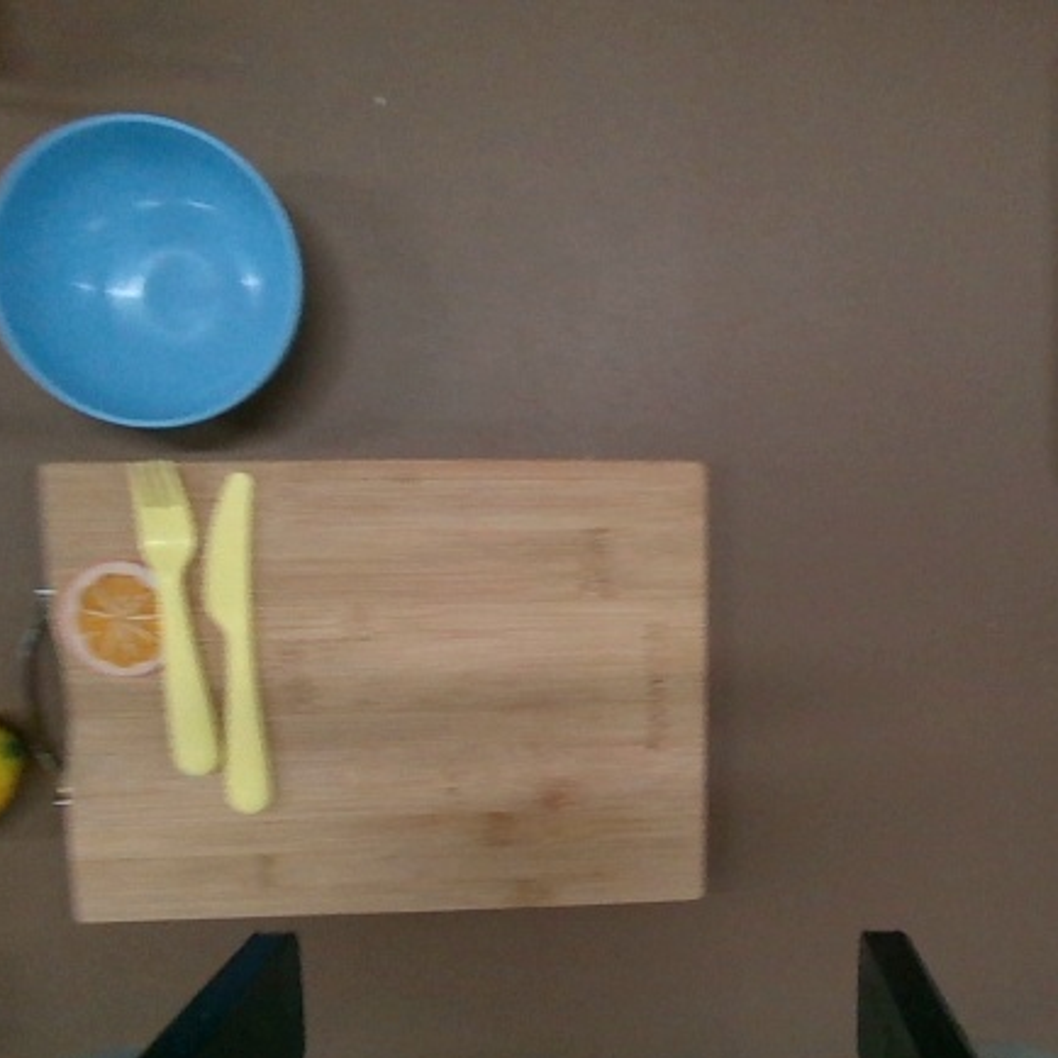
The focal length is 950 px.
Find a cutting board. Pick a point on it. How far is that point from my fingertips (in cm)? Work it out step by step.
Where the fingertips would meet: at (582, 952), depth ≈ 16.4 cm
Cutting board: at (479, 632), depth ≈ 48.9 cm
Ahead = object depth - fingertip depth = 48.9 - 16.4 = 32.5 cm
Right of the fingertips ≈ -7.4 cm
Down from the fingertips ≈ -4.3 cm
Straight-line distance = sqrt(ahead^2 + right^2 + down^2) = sqrt(32.5^2 + (-7.4)^2 + (-4.3)^2) = 33.6 cm
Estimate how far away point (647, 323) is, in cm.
49.0
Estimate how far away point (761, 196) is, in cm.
48.8
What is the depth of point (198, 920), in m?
0.51
